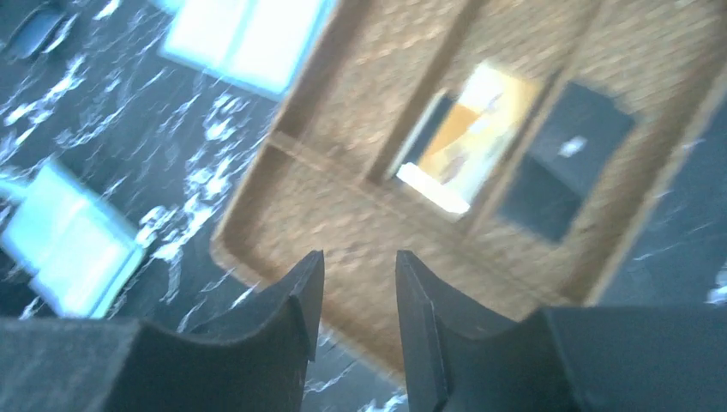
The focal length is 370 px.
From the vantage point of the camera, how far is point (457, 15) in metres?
0.305

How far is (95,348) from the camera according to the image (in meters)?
0.031

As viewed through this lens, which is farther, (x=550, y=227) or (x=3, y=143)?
(x=3, y=143)

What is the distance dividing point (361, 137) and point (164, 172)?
0.204 metres

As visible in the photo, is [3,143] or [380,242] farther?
[3,143]

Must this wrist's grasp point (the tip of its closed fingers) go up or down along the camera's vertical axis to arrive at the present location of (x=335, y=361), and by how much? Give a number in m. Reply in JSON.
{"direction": "down", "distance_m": 0.114}

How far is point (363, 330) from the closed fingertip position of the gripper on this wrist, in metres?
0.175

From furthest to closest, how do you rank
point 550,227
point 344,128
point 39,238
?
point 39,238 > point 344,128 > point 550,227

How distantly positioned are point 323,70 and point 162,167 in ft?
0.631

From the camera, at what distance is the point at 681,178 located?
27.5 cm

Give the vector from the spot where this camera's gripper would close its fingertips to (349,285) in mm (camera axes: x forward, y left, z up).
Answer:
(172, 11, -46)

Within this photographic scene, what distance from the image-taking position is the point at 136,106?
0.380 metres

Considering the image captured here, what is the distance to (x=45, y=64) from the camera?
408 millimetres

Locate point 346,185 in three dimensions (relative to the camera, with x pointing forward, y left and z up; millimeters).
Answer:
(326, 15, 21)

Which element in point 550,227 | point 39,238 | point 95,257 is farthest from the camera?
point 39,238

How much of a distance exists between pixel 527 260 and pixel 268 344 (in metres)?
0.270

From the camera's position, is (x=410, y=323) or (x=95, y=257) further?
(x=95, y=257)

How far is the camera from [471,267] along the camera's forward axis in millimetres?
301

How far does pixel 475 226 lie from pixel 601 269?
9.2 centimetres

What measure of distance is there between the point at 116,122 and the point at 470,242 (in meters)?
0.374

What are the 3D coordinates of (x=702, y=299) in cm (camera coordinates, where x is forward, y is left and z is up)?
(26.8, -24.7, -6.6)

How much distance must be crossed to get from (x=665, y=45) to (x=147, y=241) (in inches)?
18.92

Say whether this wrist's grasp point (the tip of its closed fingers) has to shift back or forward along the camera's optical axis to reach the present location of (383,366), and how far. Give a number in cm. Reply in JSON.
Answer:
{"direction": "forward", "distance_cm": 11.9}

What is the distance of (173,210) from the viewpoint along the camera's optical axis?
36.6 cm

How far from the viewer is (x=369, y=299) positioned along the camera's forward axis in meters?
0.317

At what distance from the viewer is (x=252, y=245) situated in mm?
332

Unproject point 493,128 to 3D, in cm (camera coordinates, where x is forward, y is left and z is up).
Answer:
(30.1, -10.5, 6.6)
